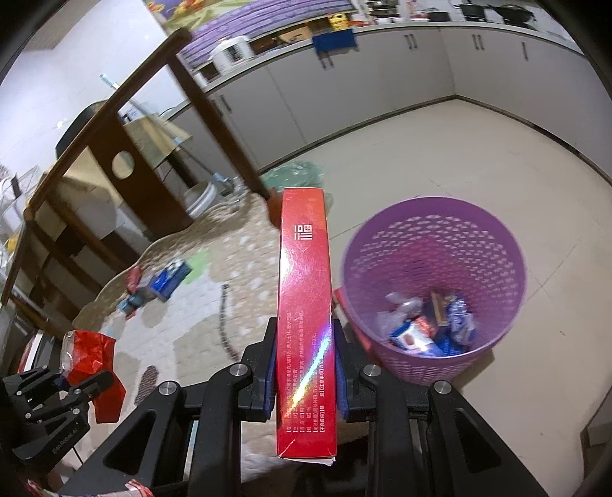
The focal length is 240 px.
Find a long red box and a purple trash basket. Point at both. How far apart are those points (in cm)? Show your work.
Long red box: at (304, 298), depth ≈ 10.1 cm
Purple trash basket: at (436, 245), depth ≈ 30.8 cm
Difference across the image ≈ 20.4 cm
Depth difference = 30.8 − 10.1 = 20.7 cm
Total distance = √(difference across the image² + depth difference²) = √(20.4² + 20.7²) = 29.1 cm
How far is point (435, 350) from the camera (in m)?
0.313
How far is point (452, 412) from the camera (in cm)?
5.0
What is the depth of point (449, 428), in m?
0.045
